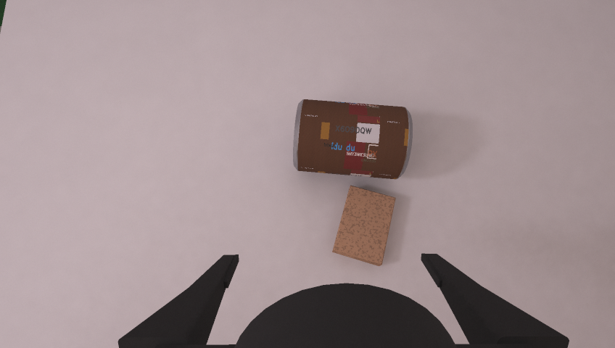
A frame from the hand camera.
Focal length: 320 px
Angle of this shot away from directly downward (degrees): 22
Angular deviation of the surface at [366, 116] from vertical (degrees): 81
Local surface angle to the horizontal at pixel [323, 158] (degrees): 62
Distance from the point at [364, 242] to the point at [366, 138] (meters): 0.102
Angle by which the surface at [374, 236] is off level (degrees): 0
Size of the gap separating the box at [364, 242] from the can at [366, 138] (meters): 0.011
